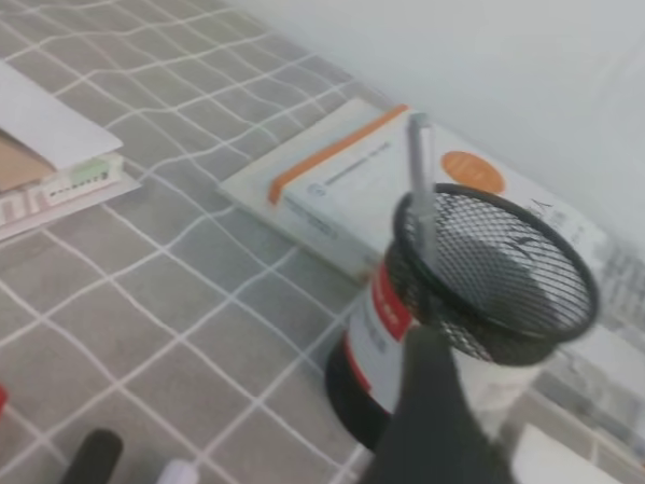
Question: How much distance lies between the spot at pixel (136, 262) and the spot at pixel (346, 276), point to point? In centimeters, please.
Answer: 11.7 centimeters

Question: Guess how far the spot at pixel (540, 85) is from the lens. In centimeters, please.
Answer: 52.0 centimeters

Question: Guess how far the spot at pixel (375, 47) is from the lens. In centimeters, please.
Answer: 57.4 centimeters

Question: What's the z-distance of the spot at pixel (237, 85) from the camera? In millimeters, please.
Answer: 504 millimeters

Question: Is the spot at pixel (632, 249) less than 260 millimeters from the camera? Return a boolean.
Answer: false

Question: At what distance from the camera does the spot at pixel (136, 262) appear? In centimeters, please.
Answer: 32.8 centimeters

